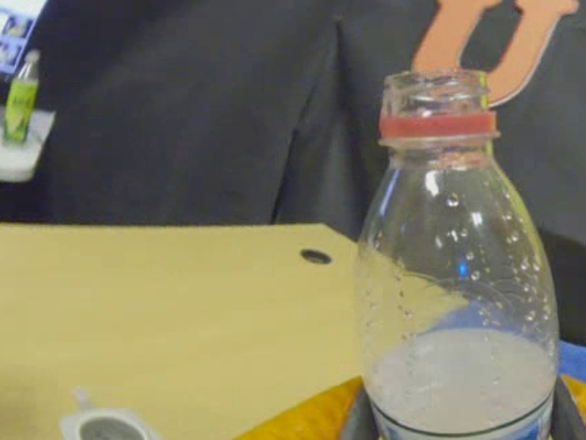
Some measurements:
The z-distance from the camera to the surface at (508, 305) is 0.09 metres.
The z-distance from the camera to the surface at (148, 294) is 0.58 metres.
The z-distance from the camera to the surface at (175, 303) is 0.56 metres.
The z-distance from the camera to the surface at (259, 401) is 0.39 metres.
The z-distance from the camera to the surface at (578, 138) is 0.55 metres.
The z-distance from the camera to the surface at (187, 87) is 1.06 metres.
